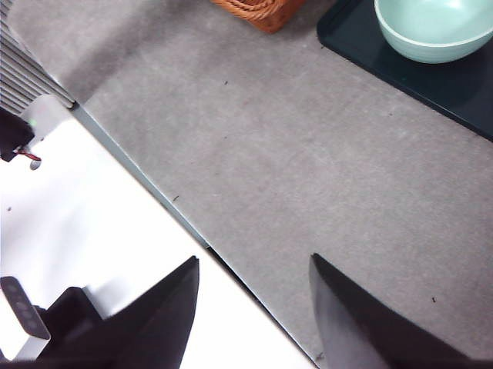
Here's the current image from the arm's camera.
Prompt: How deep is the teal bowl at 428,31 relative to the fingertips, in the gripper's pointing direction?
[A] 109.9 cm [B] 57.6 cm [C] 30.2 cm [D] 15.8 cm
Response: [C]

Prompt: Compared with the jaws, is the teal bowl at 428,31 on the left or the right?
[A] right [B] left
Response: [A]

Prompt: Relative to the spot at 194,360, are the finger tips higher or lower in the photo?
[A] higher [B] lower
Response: [A]

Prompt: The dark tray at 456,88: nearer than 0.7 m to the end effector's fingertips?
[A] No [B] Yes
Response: [B]

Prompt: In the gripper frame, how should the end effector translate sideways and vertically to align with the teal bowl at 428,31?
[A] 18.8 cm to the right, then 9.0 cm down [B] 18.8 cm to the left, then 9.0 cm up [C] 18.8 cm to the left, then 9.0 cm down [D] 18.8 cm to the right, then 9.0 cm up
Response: [D]

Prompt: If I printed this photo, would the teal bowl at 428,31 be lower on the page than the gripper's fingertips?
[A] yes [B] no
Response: [B]

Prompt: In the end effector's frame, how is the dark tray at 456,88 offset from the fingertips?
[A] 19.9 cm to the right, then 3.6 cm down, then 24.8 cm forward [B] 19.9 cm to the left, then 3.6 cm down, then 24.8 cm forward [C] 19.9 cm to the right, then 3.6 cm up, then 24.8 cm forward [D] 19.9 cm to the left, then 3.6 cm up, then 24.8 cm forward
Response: [C]

